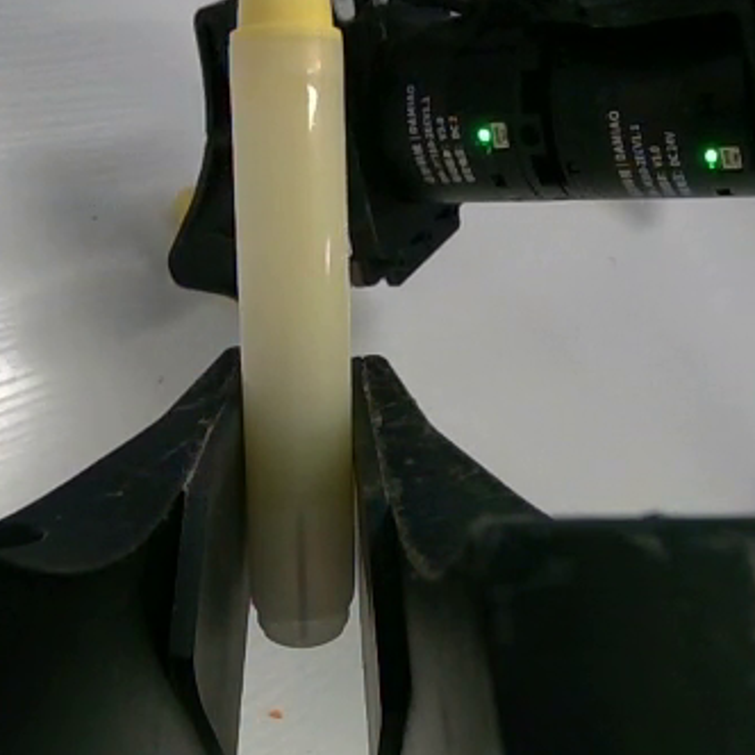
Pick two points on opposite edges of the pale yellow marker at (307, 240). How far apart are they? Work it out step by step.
True size ≈ 1.3 cm
Edges: (238, 243), (347, 239)
Size in pixels = √((347 - 238)² + (243 - 239)²) = 109 px
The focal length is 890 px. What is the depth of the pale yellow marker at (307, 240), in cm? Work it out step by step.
Distance from the camera = focal length · true size / size in pixels = 890 · 1.3 / 109 = 10.6 cm
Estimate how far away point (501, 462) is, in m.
0.378
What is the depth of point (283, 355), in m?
0.109
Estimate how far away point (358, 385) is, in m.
0.124
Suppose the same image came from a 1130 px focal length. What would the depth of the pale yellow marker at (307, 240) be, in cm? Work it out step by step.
Distance from the camera = focal length · true size / size in pixels = 1130 · 1.3 / 109 = 13.5 cm
